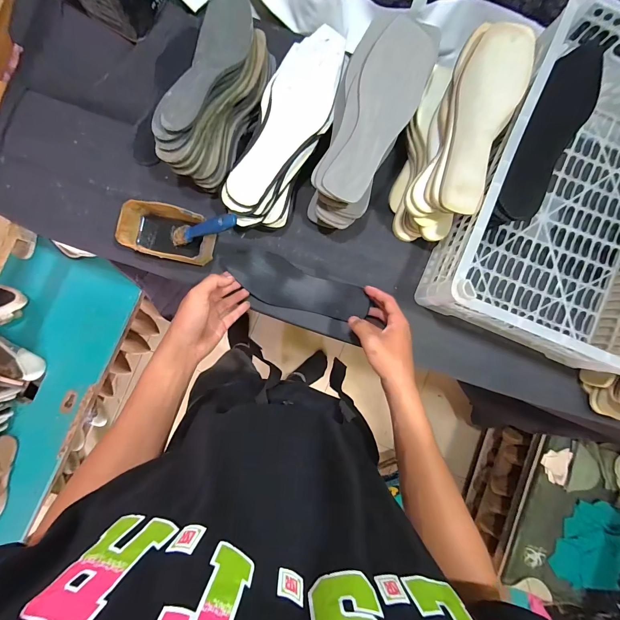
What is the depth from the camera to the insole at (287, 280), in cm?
53.0
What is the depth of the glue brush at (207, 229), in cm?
46.3
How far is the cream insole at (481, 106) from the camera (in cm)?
40.9
